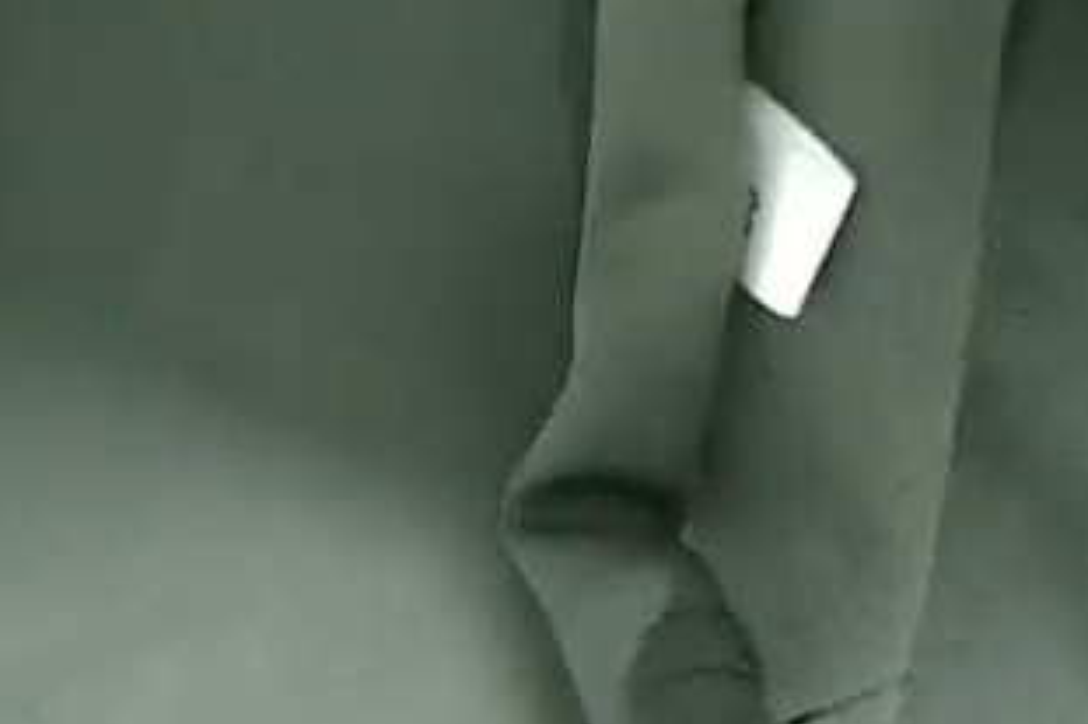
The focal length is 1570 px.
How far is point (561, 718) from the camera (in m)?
0.159
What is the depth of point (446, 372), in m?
0.147
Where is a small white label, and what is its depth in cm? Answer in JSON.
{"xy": [785, 204], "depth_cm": 14.0}
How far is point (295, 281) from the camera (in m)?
0.144
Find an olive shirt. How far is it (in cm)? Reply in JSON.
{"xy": [187, 375], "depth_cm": 14.6}
